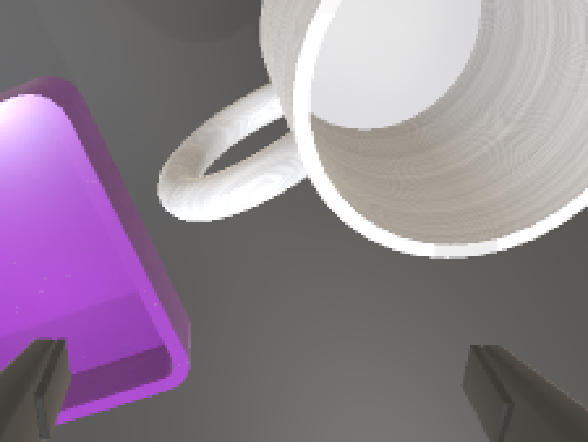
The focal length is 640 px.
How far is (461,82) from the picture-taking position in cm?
19.9

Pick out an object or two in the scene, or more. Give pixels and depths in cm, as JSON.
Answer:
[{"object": "tray", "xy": [14, 247], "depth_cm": 20.7}, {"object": "mug", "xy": [448, 69], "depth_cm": 20.1}]

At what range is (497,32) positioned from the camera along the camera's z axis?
7.26 inches

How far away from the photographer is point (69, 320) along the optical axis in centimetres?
22.2

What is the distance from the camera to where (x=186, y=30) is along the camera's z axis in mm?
189

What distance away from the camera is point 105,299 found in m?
0.220
